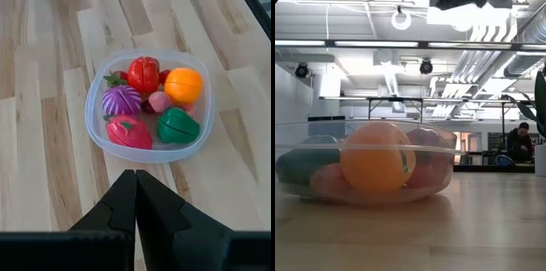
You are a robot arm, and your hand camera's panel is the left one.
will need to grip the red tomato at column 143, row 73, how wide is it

I'd say 4.7 cm.

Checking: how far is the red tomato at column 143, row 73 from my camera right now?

Approximately 35.6 cm.

